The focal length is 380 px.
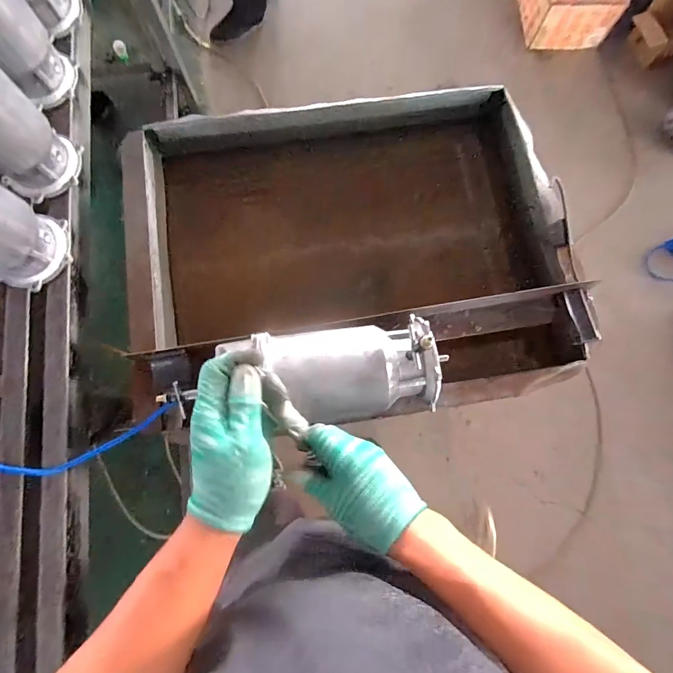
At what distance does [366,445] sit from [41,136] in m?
0.674

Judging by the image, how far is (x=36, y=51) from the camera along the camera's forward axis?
64.3cm

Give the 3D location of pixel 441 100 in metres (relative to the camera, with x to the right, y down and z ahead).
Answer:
(0.208, -0.470, 0.760)

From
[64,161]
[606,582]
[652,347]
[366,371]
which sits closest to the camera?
[366,371]

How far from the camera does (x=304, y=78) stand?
5.609ft

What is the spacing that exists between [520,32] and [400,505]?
2383mm

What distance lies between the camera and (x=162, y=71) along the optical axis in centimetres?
144.5

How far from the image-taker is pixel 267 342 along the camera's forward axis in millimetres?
505

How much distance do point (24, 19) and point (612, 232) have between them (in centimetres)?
199.3

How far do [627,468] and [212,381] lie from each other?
2040 mm

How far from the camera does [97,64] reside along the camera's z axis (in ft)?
4.806

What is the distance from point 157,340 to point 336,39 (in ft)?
5.983

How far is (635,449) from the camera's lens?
1.670m

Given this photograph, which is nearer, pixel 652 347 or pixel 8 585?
pixel 8 585

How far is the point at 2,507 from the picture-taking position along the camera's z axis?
56.5 cm

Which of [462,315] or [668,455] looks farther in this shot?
[668,455]

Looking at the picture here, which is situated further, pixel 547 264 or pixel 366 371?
pixel 547 264

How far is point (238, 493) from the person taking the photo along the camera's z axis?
30.1cm

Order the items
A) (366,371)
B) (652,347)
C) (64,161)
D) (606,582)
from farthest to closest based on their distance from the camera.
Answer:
(606,582) > (652,347) > (64,161) > (366,371)

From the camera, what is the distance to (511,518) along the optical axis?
1.389m

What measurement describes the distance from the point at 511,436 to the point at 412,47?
1747 millimetres

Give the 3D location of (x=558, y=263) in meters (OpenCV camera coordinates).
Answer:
(0.398, -0.131, 0.683)

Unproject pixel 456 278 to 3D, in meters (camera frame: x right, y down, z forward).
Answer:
(0.267, -0.130, 0.849)
